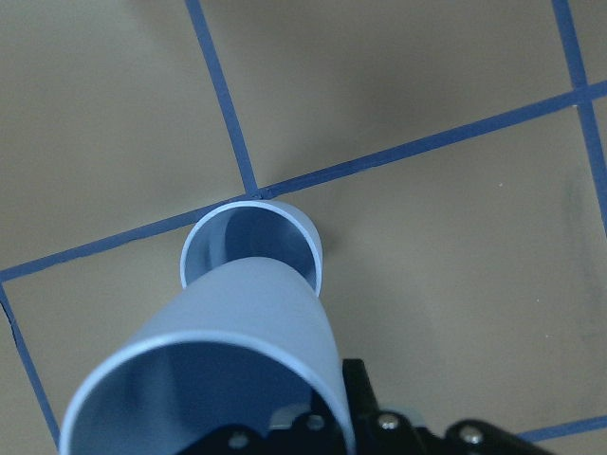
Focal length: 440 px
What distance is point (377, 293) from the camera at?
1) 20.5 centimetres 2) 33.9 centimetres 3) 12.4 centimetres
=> 2
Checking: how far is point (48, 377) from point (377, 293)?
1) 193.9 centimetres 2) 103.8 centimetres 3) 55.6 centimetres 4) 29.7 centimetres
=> 4
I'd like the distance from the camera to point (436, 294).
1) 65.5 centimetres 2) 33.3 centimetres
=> 2
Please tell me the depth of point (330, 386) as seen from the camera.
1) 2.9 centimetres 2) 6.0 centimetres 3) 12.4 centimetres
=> 3
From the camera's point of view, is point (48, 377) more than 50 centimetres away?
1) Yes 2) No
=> 2
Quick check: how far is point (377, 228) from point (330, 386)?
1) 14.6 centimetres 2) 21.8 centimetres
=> 2
